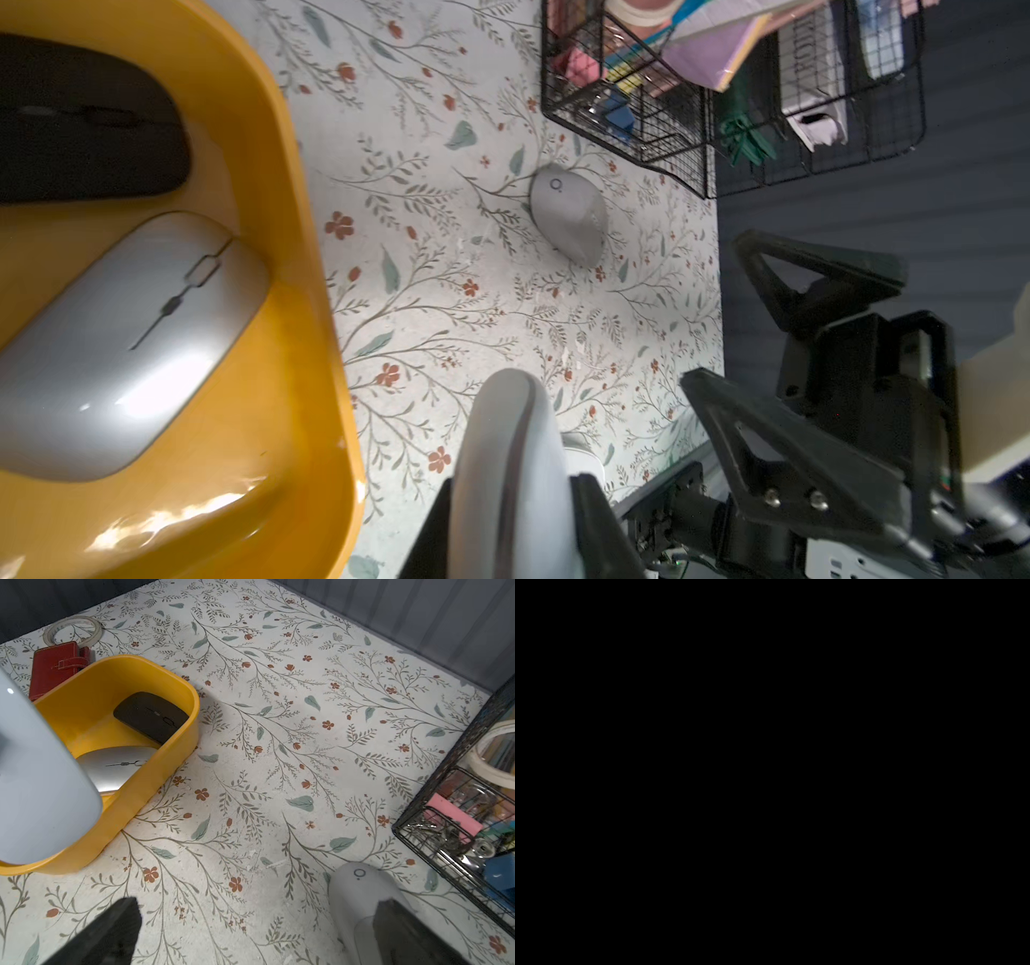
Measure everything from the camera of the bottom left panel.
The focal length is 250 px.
(1) Report the distance the storage box seen at (160, 677) lies ahead of the fingertips along the gripper's heading. In metres, please. Leave out the unit.
Solution: 0.273
(2) How far do I shift left or right to line up with the storage box seen at (160, 677), in metres? Leave out the unit. Use signs: + is right.
Solution: -0.130
(3) What is the distance that the fingertips are from the pale blue mouse seen at (28, 781), in metres? Leave out the unit.
Solution: 0.131
(4) which way in the cam pic up or down so the jaws face the storage box seen at (160, 677)
Solution: up
(5) how far in front of the tool tip is the flowery table cover seen at (260, 781), along the approach
In metres, please. Leave out the unit.
Solution: 0.212
